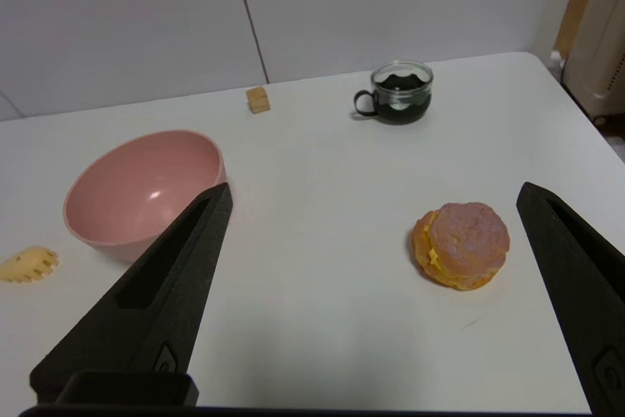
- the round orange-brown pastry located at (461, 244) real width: 0.078 m.
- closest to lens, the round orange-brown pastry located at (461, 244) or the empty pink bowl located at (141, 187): The round orange-brown pastry.
